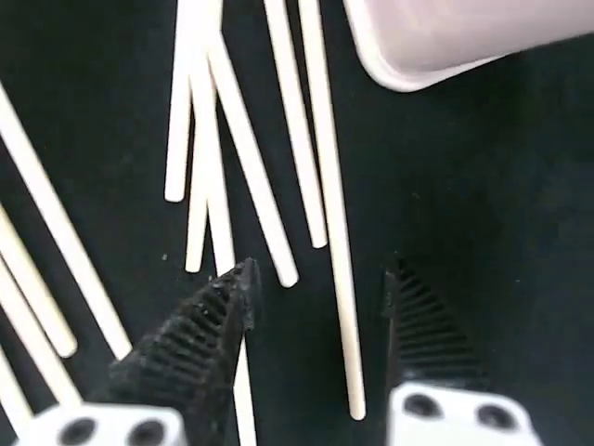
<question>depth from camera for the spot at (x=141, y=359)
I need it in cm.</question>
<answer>~9.0 centimeters</answer>
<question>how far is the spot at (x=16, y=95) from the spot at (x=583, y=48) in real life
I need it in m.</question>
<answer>~0.198 meters</answer>
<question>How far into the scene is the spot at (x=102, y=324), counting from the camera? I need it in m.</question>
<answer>~0.138 meters</answer>
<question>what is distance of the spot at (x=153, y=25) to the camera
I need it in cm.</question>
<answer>~12.6 centimeters</answer>
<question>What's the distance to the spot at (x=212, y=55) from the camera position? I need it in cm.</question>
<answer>~12.9 centimeters</answer>
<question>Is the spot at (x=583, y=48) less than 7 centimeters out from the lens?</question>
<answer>no</answer>
